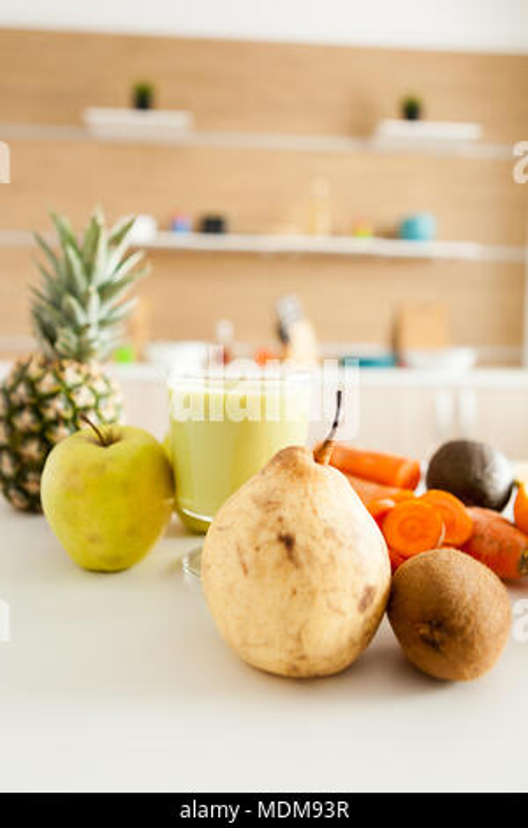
<question>For my lab report, what is the width of the glass of smoothie? In centimetres, please.</question>
<answer>7.2</answer>
<question>Does the kiwi fruit at (449, 615) fit in 4.4 centimetres of space side to side? Return a boolean.</question>
<answer>False</answer>
<question>Looking at the picture, what's the actual width of the pear? In centimetres, please.</question>
<answer>9.6</answer>
<question>Which is farther out, the green apple or the carrot at (377, 465)?</question>
<answer>carrot</answer>
<question>Before I pick it up, is the avocado wider than 3 centimetres? Return a boolean.</question>
<answer>True</answer>
<question>How far should the jaws open to grab the green apple? In centimetres, please.</question>
<answer>7.2</answer>
